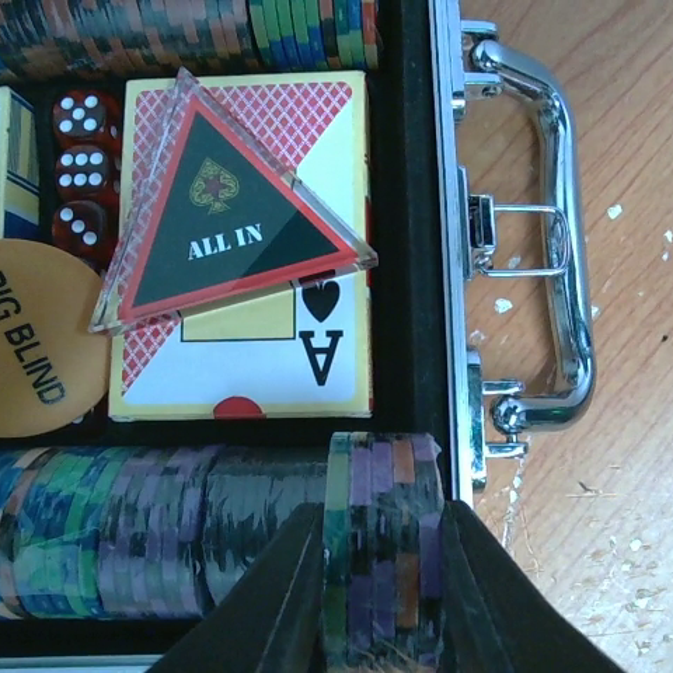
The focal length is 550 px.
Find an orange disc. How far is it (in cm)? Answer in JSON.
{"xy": [20, 368], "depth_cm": 13.2}
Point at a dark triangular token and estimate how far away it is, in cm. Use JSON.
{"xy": [232, 232], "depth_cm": 13.4}
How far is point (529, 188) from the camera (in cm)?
16.7
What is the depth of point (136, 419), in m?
0.136
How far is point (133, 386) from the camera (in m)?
0.134
